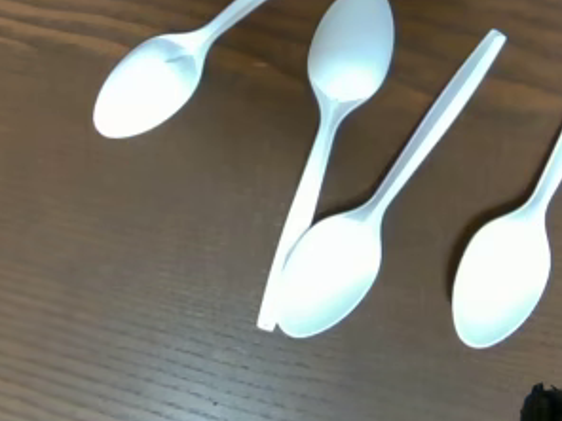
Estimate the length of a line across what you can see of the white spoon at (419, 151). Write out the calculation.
True span: about 16.9 cm
Edges: (285, 330), (504, 39)
Apparent span = sqrt((504 - 285)^2 + (330 - 39)^2) = 364 px
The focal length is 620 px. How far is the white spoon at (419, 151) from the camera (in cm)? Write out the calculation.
Depth = focal length * true span / apparent span = 620 * 16.9 / 364 = 28.8 cm
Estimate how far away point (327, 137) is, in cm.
28.9
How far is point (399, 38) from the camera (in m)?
0.289
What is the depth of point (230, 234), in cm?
29.3
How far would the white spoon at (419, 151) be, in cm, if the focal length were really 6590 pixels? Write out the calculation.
Depth = focal length * true span / apparent span = 6590 * 16.9 / 364 = 306.0 cm
